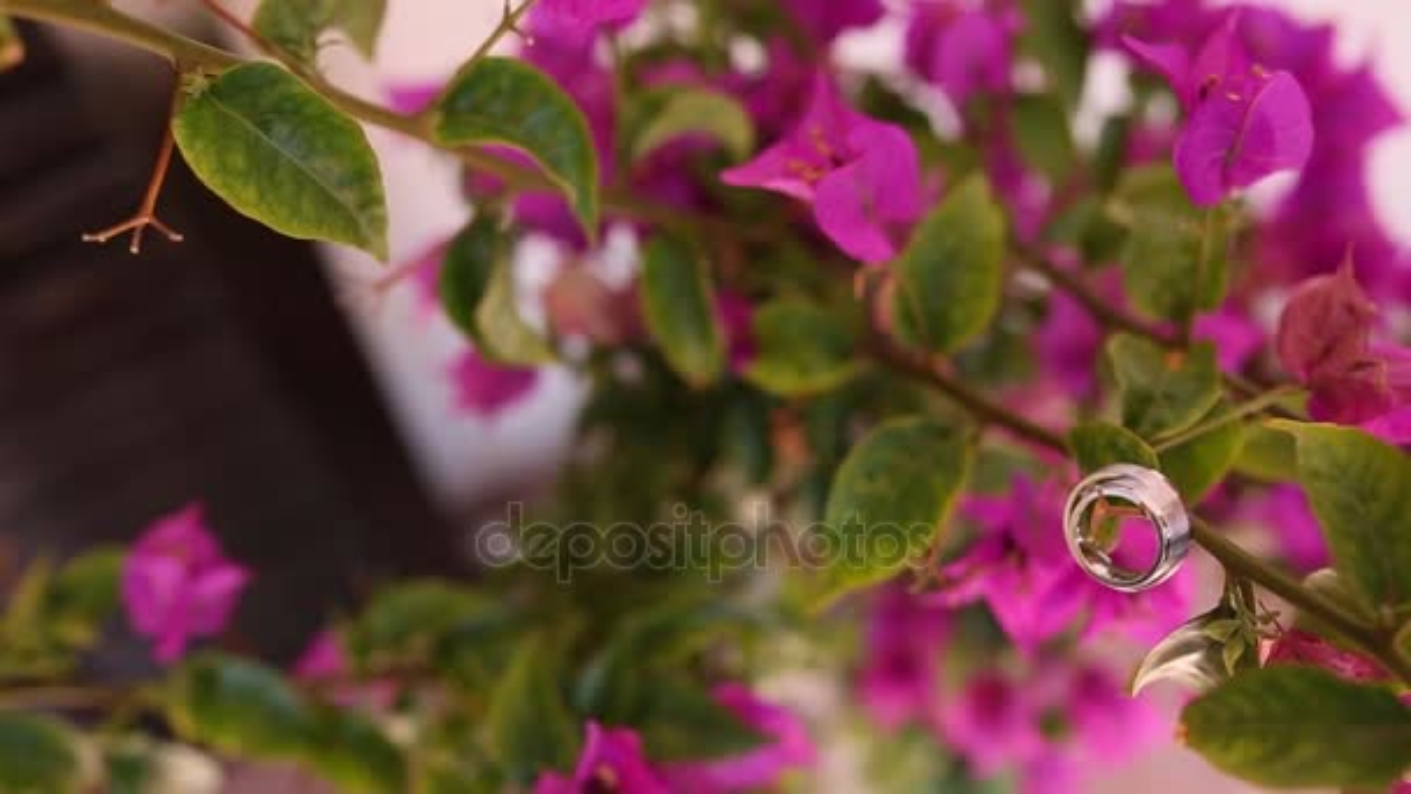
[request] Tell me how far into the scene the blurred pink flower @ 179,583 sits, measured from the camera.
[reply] 45.2 cm
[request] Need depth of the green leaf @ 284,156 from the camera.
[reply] 33.2 cm
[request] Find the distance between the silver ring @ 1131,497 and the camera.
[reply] 31.2 cm
